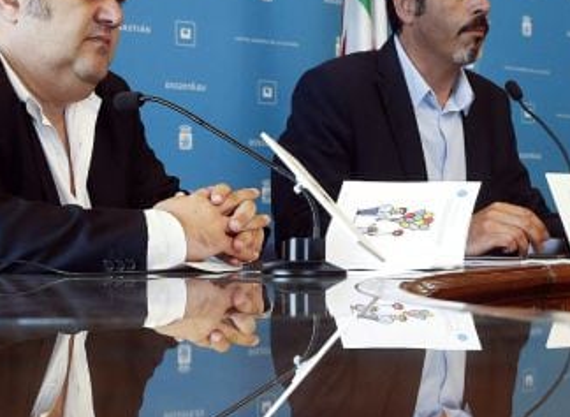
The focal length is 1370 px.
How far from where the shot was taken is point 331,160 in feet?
11.1

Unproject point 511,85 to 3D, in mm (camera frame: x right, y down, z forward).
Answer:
(505, -276, 3054)

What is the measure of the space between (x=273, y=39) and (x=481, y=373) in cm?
393

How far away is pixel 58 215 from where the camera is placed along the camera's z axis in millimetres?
2140

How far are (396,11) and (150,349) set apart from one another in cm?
292

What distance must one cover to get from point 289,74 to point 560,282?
8.09 ft

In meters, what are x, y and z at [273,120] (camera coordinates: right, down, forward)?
(-0.04, -0.30, 4.66)

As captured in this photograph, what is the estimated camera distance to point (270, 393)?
731 millimetres

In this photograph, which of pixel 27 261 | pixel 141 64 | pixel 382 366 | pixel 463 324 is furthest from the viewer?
pixel 141 64

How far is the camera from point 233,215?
228 cm

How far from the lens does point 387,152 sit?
3.41 metres

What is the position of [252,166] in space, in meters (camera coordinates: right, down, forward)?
(-0.11, -0.14, 4.60)

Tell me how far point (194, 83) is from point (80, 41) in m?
1.77

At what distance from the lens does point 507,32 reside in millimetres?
5416

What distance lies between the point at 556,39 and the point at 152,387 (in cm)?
508

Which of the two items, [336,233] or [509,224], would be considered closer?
[336,233]

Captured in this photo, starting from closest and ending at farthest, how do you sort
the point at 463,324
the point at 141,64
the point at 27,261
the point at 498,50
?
the point at 463,324
the point at 27,261
the point at 141,64
the point at 498,50

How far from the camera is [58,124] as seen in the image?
8.95 feet

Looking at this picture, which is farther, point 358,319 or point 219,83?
point 219,83

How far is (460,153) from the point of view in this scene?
11.6 feet

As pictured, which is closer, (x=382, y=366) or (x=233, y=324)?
(x=382, y=366)

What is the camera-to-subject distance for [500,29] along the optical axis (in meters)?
5.38

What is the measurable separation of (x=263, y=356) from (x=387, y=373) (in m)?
0.16
